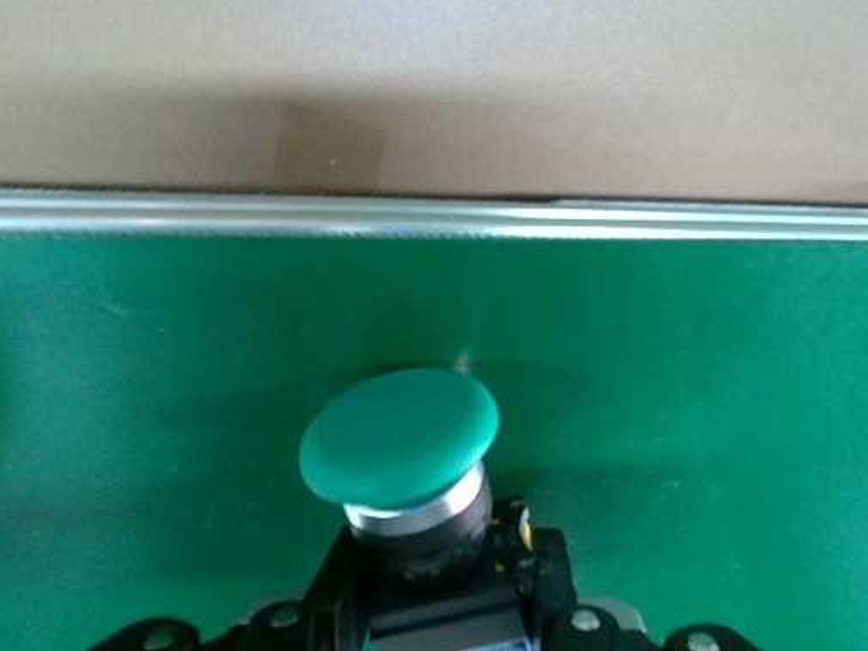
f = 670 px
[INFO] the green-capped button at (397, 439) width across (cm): 4
